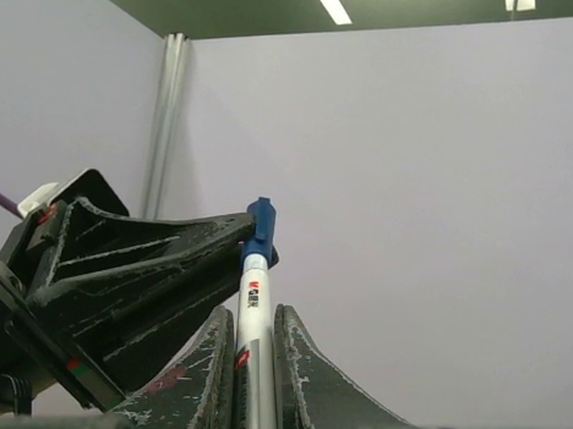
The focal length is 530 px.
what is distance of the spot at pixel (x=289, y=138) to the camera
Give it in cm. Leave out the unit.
89.7
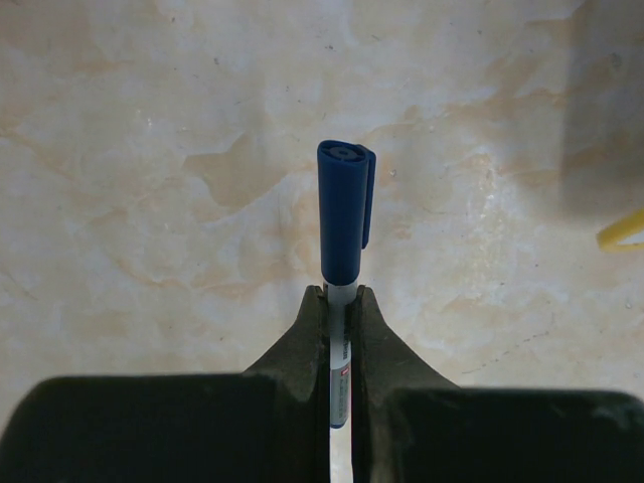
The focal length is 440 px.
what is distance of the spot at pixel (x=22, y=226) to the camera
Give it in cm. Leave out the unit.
19.7
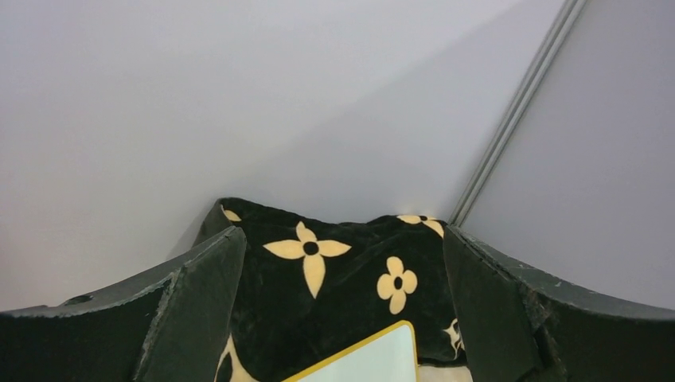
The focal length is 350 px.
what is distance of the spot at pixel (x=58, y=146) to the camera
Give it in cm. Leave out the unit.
46.1
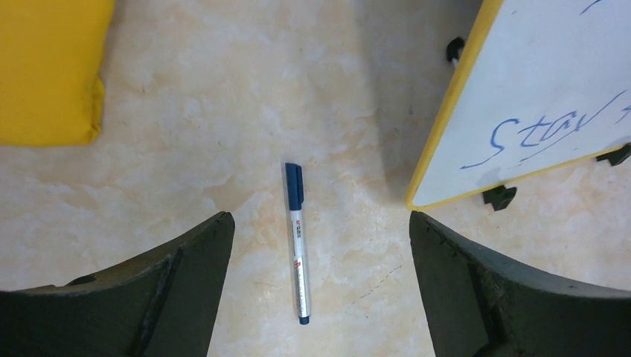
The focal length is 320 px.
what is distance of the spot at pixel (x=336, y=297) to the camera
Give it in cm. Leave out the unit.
29.3
